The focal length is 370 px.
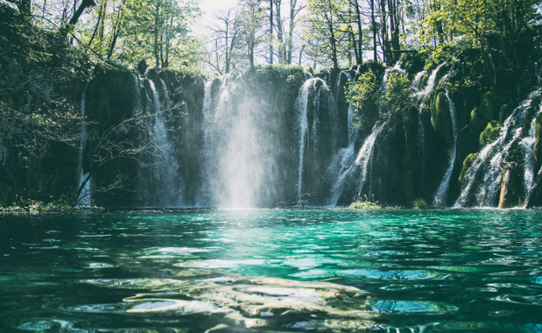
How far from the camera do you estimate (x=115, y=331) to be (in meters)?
1.59

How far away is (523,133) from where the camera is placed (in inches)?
607

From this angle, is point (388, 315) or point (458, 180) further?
point (458, 180)

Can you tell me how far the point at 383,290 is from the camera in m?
2.42

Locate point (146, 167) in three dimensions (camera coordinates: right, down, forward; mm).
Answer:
(-7771, 81, 22891)

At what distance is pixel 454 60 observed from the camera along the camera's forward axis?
20.4 m

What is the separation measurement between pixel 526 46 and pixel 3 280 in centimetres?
2418

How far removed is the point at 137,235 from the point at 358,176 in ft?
53.7

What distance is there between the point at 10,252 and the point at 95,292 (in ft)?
8.03

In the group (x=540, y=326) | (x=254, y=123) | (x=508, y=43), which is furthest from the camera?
(x=254, y=123)

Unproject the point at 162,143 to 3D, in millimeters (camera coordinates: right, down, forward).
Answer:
(-6901, -1476, 23292)

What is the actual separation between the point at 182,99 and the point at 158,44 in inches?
312

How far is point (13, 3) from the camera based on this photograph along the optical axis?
9234 mm

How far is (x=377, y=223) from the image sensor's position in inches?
337

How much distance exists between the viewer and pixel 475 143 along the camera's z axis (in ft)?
57.9

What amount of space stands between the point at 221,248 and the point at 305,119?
20.7 meters

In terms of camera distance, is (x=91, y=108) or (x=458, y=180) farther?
(x=91, y=108)

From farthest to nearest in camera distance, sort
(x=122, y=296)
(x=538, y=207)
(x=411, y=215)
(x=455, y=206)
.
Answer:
(x=455, y=206), (x=538, y=207), (x=411, y=215), (x=122, y=296)

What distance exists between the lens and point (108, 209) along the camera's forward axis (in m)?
16.3

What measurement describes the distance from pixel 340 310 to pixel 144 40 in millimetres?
33207

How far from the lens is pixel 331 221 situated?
9067 millimetres

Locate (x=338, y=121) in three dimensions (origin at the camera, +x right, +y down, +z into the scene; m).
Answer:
(4.51, -3.02, 24.59)

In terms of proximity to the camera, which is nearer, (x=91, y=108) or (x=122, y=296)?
(x=122, y=296)
